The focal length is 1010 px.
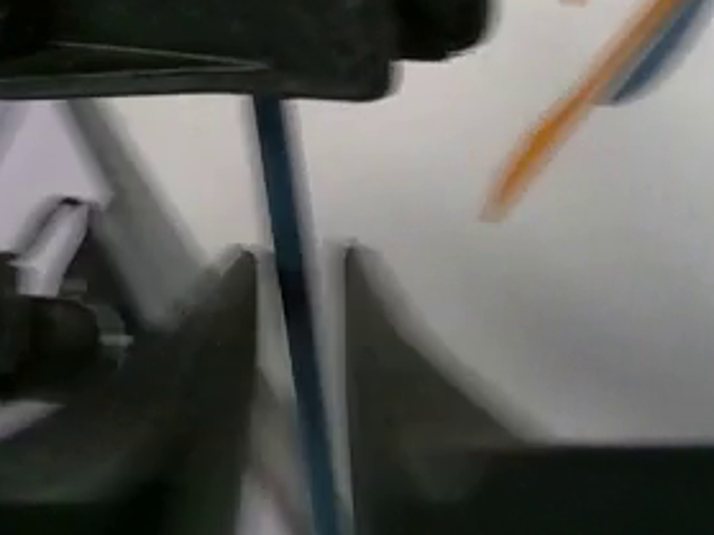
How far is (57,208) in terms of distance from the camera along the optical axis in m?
0.72

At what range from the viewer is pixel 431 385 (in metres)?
0.09

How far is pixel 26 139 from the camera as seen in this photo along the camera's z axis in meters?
0.81

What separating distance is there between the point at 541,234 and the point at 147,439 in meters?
0.36

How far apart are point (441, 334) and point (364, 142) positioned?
0.12 metres

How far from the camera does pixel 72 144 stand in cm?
74.8

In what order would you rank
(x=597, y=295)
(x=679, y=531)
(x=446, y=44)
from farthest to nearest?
(x=597, y=295) → (x=446, y=44) → (x=679, y=531)

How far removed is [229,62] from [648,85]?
30.7cm

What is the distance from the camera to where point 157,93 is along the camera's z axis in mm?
133

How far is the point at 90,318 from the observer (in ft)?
1.95

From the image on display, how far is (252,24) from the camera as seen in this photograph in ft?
0.38

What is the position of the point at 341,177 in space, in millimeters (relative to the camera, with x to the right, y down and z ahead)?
(-8, -48, 523)

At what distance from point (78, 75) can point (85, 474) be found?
0.09 meters

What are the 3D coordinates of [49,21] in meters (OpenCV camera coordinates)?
(-0.046, -0.037, 0.148)

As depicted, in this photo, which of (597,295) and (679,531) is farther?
(597,295)

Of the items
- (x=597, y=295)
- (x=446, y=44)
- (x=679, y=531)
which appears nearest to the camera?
(x=679, y=531)

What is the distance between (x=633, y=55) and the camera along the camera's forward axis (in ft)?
1.33

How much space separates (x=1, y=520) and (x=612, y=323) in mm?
362

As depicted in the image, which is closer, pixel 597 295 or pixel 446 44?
pixel 446 44

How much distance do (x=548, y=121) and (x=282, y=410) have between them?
199 millimetres

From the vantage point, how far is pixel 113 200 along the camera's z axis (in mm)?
691

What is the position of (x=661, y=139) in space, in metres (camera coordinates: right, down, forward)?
(0.118, -0.050, 0.388)
